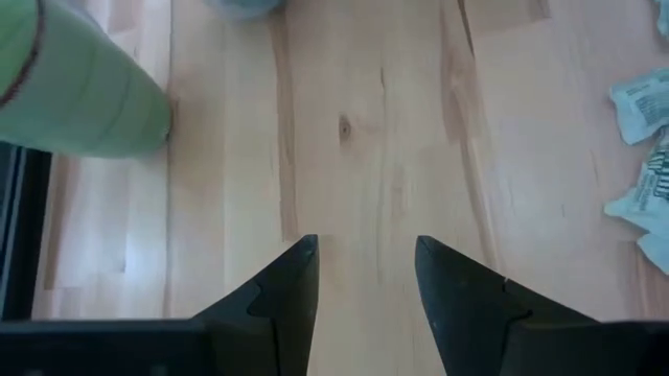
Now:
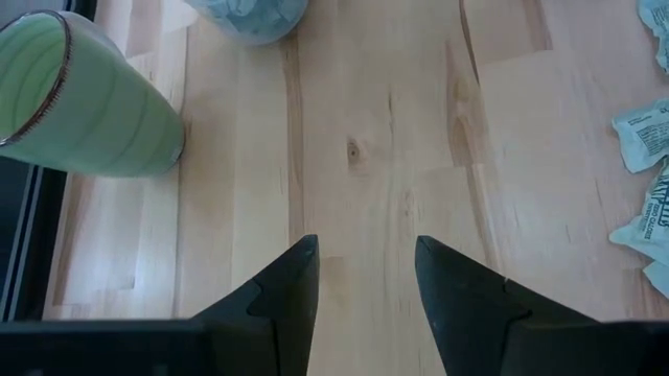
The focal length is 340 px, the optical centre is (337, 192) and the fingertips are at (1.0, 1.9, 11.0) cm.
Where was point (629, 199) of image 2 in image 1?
[625, 171]
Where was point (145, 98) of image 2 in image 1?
[129, 75]
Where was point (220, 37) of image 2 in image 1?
[206, 10]
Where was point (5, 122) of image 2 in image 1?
out of view
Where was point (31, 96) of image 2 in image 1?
[6, 73]
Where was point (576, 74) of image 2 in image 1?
[574, 43]
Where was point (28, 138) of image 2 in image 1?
[3, 115]
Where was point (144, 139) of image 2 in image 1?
[129, 118]
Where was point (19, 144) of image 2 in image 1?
out of view
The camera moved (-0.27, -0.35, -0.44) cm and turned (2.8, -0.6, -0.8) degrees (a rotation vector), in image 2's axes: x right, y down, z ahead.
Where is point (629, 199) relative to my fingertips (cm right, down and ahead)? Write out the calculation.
Same point in image 1: (625, 171)
Lens distortion: small
Without the rotation = (625, 171) rotated by (-2.8, 0.6, 0.8) degrees = (631, 192)
Parallax in y = 192 - 199 = -7 px, too small to triangulate
Estimated depth: about 16.9 cm
Right of the camera: about 14.7 cm
Down from the camera: about 0.4 cm
From the fingertips = (right, down, depth) - fingertips = (14.7, 0.4, 16.9) - (1.0, 1.9, 11.0) = (13.7, -1.5, 5.9) cm
Between the fingers? no
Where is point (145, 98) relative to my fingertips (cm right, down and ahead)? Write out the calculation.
Same point in image 1: (129, 75)
Lens distortion: small
Without the rotation = (129, 75) rotated by (-2.8, 0.6, 0.8) degrees = (139, 91)
Parallax in y = 91 - 98 = -7 px, too small to triangulate
Estimated depth: about 22.7 cm
Right of the camera: about -13.0 cm
Down from the camera: about -6.3 cm
From the fingertips = (right, down, depth) - fingertips = (-13.0, -6.3, 22.7) - (1.0, 1.9, 11.0) = (-14.0, -8.2, 11.7) cm
Between the fingers? no
